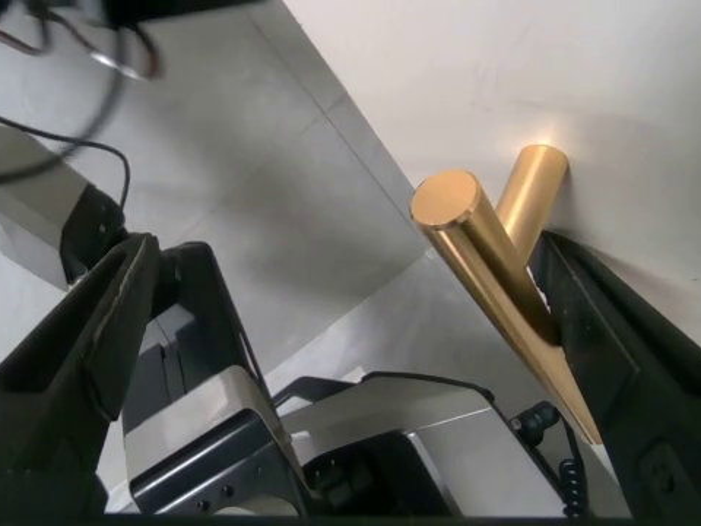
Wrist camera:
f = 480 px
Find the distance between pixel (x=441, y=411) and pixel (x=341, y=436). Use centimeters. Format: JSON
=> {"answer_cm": 15.8}
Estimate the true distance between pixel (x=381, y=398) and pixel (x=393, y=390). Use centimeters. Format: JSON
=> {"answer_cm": 2.3}
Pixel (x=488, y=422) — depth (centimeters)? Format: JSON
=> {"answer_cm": 70.6}
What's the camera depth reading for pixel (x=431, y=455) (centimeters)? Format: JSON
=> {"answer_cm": 72.9}
